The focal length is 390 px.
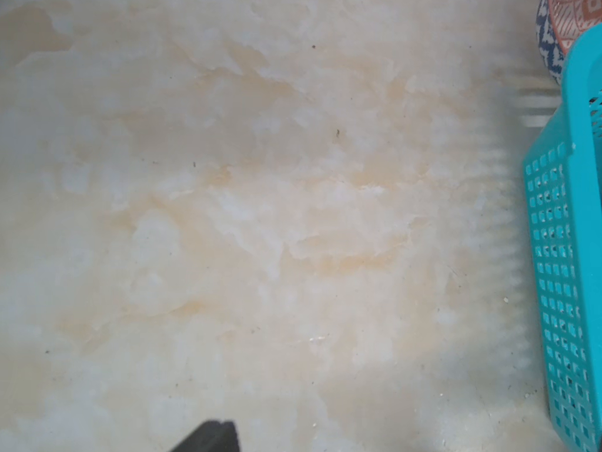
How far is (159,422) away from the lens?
0.813 ft

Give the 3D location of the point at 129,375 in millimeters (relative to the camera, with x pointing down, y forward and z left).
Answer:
(75, 249, 87)

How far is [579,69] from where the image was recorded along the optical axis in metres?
0.157

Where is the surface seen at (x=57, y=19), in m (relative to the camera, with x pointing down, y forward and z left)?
(-0.109, 0.259, 0.129)

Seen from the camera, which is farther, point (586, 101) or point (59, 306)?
point (59, 306)

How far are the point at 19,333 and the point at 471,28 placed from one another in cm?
32.1

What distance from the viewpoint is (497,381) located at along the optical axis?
0.818 ft

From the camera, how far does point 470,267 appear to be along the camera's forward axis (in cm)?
25.3

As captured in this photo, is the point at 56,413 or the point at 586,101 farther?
the point at 56,413

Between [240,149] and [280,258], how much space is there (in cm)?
6.7

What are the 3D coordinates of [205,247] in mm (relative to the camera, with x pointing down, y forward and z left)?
(11, 253, 51)

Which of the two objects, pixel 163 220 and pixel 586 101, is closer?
pixel 586 101

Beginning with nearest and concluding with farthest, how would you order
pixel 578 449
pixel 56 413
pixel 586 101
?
pixel 586 101 → pixel 578 449 → pixel 56 413

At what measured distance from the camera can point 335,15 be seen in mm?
261

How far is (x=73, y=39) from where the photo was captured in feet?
0.847

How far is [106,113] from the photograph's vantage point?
25.6cm

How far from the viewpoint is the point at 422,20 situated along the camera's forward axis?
262mm

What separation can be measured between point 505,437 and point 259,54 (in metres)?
0.285

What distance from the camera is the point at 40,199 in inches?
9.99

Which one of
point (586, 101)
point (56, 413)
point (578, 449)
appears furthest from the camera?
point (56, 413)

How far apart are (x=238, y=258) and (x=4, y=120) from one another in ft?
0.447

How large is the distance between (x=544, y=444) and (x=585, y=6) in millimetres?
299

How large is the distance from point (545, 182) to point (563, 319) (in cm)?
7.7
